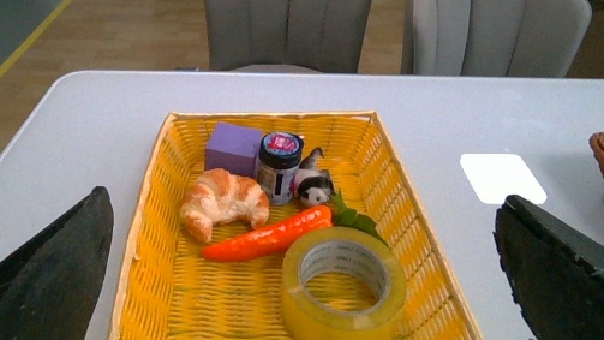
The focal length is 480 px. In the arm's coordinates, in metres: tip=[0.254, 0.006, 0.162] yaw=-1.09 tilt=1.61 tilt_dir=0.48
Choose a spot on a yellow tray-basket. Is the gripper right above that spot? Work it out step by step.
Yellow tray-basket: at (197, 322)
Spot straight below the gripper: below the picture
Offset right in the picture ≈ -0.051 m
Offset up in the picture ≈ 0.211 m
Picture right, in the arm's axes = (cos(yaw), sin(yaw)) = (cos(-1.09), sin(-1.09)) = (0.462, -0.887)
Picture up, in the arm's axes = (-sin(yaw), cos(yaw)) = (0.887, 0.462)
Move = offset right · picture right + offset up · picture up = -0.051 · (0.462, -0.887) + 0.211 · (0.887, 0.462) = (0.164, 0.143) m
New position = tip + move = (0.254, 0.006) + (0.164, 0.143) = (0.418, 0.149) m
Length of the move = √(0.164² + 0.143²) = 0.218 m
Lined up (within 0.02 m)? 0.218 ≥ 0.02, so no
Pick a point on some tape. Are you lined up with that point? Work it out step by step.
Tape: at (335, 335)
Spot straight below the gripper: below the picture
Offset right in the picture ≈ 0.065 m
Offset up in the picture ≈ 0.174 m
Picture right, in the arm's axes = (cos(yaw), sin(yaw)) = (cos(-1.09), sin(-1.09)) = (0.462, -0.887)
Picture up, in the arm's axes = (-sin(yaw), cos(yaw)) = (0.887, 0.462)
Move = offset right · picture right + offset up · picture up = 0.065 · (0.462, -0.887) + 0.174 · (0.887, 0.462) = (0.184, 0.023) m
New position = tip + move = (0.254, 0.006) + (0.184, 0.023) = (0.438, 0.029) m
Length of the move = √(0.184² + 0.023²) = 0.185 m
Lined up (within 0.02 m)? 0.185 ≥ 0.02, so no
